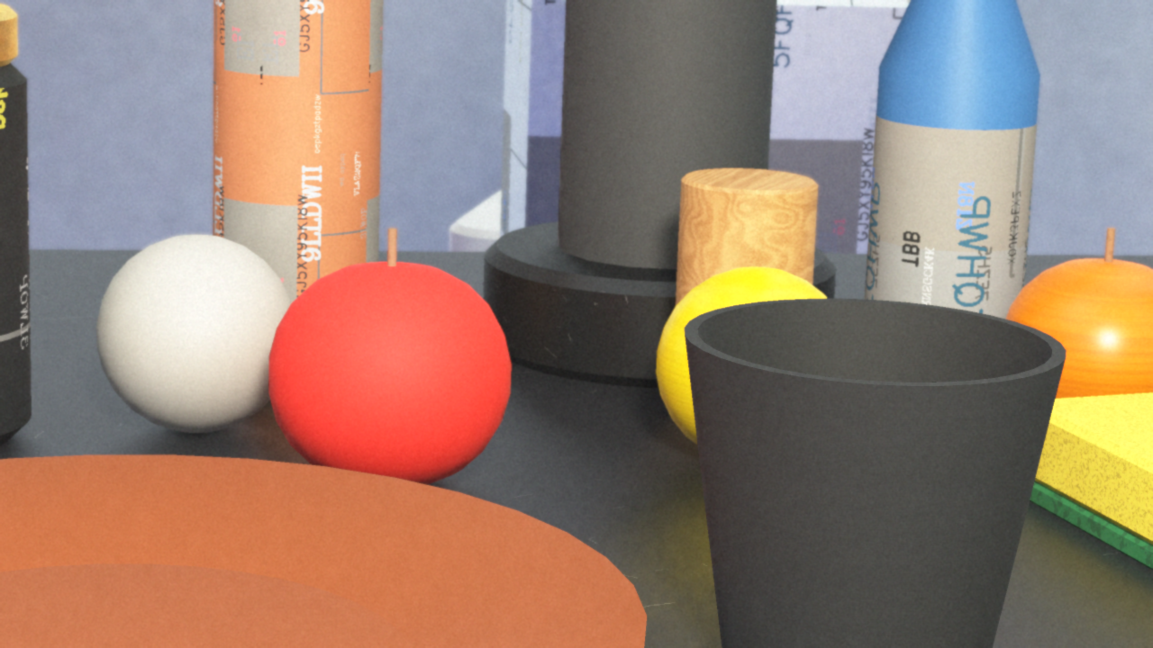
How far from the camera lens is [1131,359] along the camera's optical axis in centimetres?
73.8

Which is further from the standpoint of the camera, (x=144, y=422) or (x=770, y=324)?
(x=144, y=422)

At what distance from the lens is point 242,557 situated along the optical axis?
0.617m

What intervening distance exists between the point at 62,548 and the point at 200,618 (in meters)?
0.057

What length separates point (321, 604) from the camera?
1.939 feet

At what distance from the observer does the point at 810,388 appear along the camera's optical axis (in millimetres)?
518

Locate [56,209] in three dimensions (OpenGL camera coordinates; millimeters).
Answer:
(-723, 160, -3533)

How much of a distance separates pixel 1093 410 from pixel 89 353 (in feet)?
1.093

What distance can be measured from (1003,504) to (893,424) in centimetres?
3.6

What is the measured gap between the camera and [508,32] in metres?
1.904

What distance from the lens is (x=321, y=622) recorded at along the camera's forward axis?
1.900 feet

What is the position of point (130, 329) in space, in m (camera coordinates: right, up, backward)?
(-0.126, -0.002, -0.720)

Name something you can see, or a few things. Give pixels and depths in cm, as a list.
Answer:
- ball (191, 332): 71.6 cm

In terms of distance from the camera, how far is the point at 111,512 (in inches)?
24.89

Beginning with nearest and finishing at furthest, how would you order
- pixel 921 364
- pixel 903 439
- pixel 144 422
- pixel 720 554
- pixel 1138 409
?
1. pixel 903 439
2. pixel 720 554
3. pixel 921 364
4. pixel 1138 409
5. pixel 144 422

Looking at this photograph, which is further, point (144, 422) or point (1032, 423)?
point (144, 422)

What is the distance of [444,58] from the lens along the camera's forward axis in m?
3.375

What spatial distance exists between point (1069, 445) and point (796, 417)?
185 millimetres
